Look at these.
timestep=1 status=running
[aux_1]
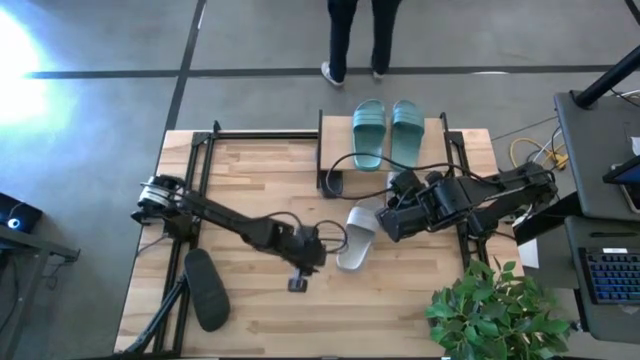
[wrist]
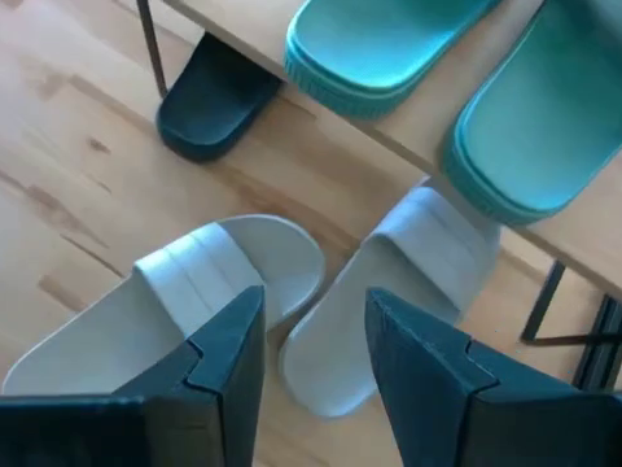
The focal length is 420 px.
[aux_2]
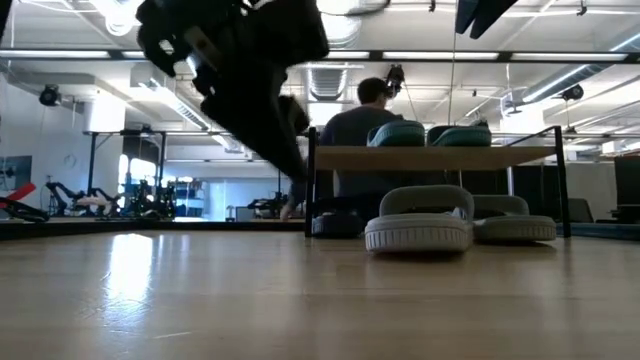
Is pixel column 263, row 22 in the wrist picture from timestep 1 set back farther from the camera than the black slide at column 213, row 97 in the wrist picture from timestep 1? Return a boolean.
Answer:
false
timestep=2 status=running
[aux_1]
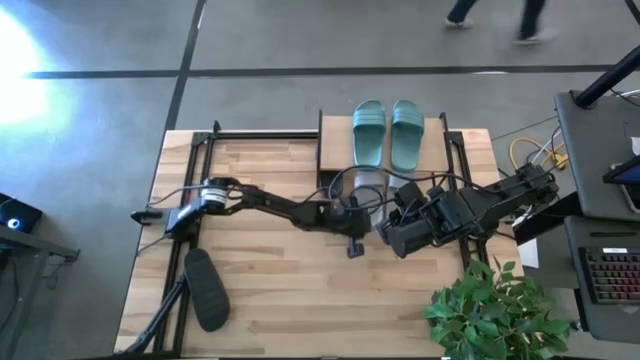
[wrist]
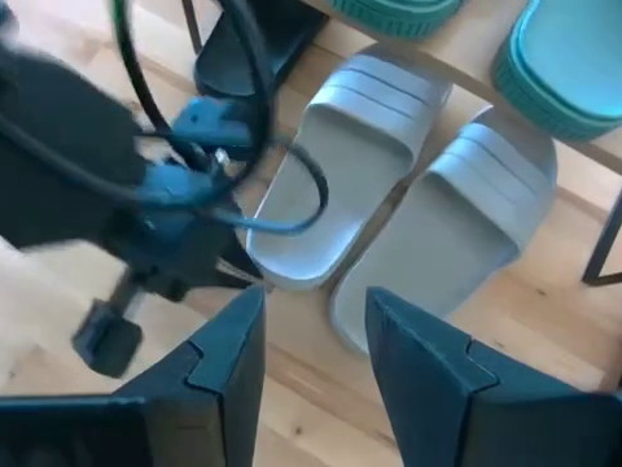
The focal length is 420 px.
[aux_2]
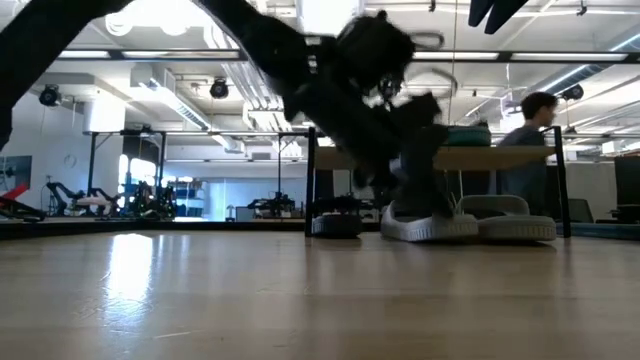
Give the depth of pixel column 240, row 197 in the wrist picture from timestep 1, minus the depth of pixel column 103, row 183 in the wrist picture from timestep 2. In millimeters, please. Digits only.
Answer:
228
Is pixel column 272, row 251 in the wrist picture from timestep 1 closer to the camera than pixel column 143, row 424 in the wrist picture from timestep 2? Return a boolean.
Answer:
false
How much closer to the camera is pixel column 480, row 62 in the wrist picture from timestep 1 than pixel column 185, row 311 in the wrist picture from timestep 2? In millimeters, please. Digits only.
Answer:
56
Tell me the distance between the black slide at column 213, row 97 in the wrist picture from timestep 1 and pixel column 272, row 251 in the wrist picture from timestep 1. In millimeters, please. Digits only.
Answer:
152
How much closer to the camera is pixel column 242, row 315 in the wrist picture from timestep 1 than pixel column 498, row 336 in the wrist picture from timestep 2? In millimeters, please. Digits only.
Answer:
260
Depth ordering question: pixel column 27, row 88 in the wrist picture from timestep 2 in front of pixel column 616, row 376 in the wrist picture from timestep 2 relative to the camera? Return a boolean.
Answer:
true
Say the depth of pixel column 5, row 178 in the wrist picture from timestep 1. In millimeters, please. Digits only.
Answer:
362
